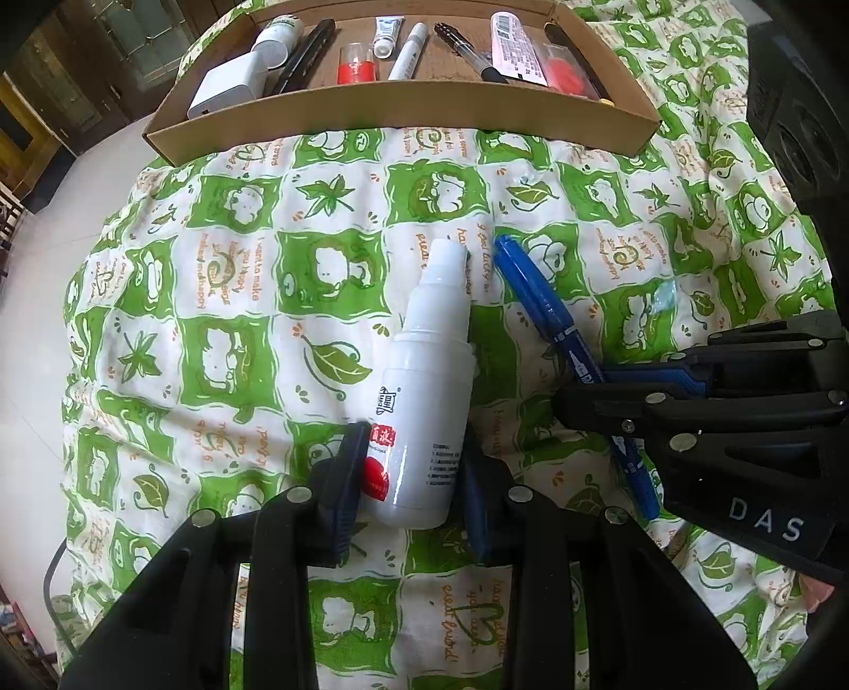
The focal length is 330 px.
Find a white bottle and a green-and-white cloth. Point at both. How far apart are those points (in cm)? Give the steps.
White bottle: pixel (427, 388), depth ≈ 9.3 cm
Green-and-white cloth: pixel (213, 345), depth ≈ 11.1 cm
Gap in the image plane ≈ 8.3 cm
Depth gap = 11.1 - 9.3 = 1.8 cm
Straight-line distance = sqrt(gap in the image plane^2 + depth gap^2) = sqrt(8.3^2 + 1.8^2) = 8.5 cm
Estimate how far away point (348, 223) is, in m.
0.127
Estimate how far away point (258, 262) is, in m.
0.118
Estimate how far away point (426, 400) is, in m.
0.093
